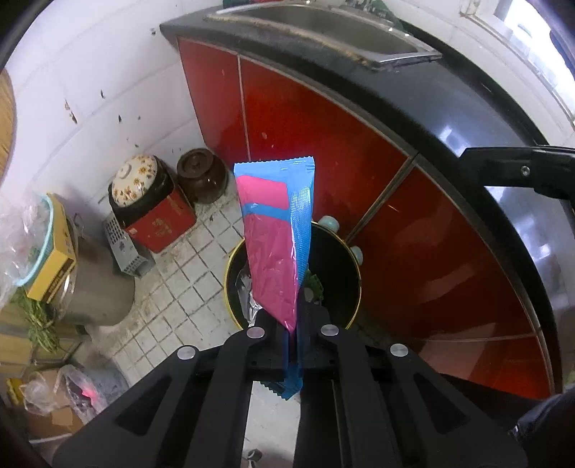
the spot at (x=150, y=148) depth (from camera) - 0.741 metres.
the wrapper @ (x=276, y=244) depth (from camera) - 0.100 metres.
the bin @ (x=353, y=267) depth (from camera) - 0.396 metres.
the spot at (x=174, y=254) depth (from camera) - 0.878 metres.
